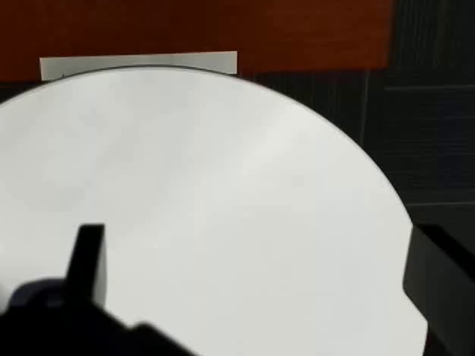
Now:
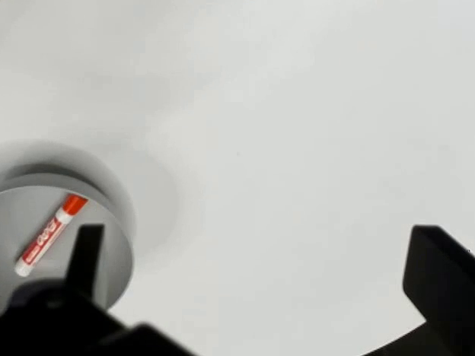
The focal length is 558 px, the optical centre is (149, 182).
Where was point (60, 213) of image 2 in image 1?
out of view
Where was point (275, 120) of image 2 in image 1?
[180, 295]
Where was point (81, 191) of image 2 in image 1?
out of view
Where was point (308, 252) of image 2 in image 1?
out of view
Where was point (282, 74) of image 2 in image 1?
[193, 256]
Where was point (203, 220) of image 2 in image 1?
out of view
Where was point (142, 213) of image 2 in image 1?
hidden
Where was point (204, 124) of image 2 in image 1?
[116, 283]
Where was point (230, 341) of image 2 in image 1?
out of view
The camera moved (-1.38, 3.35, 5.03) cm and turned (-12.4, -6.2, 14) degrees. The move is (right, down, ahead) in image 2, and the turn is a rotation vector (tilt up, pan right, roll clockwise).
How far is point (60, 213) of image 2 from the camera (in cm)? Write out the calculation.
Same point in image 1: out of view, so can't triangulate
Depth ≈ 55.8 cm
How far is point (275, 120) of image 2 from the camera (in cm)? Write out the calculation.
Same point in image 1: (180, 295)
Lens distortion: small
Without the rotation = (180, 295) rotated by (12.4, 6.2, -14) degrees = (251, 156)
Shift in y = 156 - 120 = 36 px
Pixels from centre = 156 - 182 = -26 px
Depth = (focal length * move down - pixels from centre * move ahead) / shift = (558 * 3.35 - (-26) * 5.03) / 36 = (1869.3 - (-130.78)) / 36 = 2000.08 / 36 = 55.6 cm
